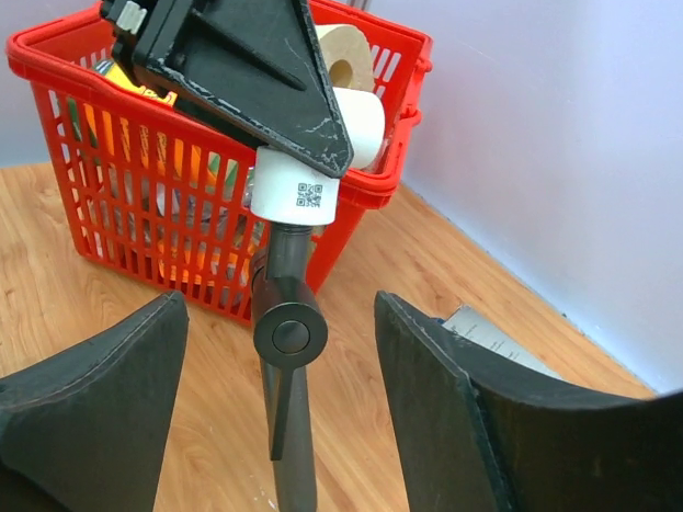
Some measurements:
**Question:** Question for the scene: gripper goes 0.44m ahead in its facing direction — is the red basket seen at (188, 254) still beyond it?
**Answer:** no

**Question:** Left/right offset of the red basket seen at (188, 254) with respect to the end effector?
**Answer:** I'd say 3.5in left.

